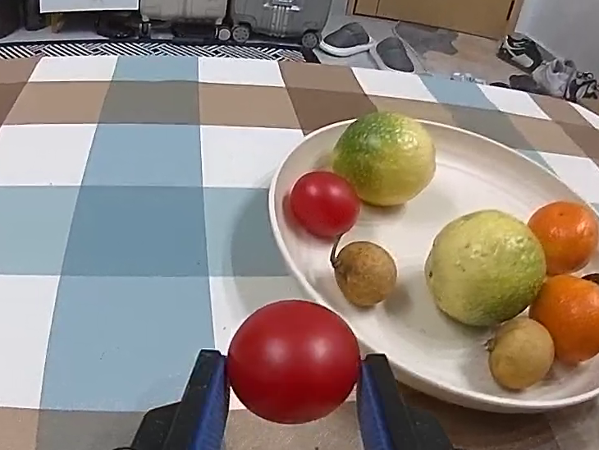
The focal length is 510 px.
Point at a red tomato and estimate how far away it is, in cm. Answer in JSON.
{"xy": [294, 356], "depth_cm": 11.0}
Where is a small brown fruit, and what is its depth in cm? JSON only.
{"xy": [363, 267], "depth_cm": 19.9}
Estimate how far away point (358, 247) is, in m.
0.205
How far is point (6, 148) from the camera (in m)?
0.261
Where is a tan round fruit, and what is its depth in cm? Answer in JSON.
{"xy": [522, 352], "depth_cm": 17.5}
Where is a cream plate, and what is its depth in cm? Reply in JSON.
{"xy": [440, 356], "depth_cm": 19.7}
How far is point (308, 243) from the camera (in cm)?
23.2
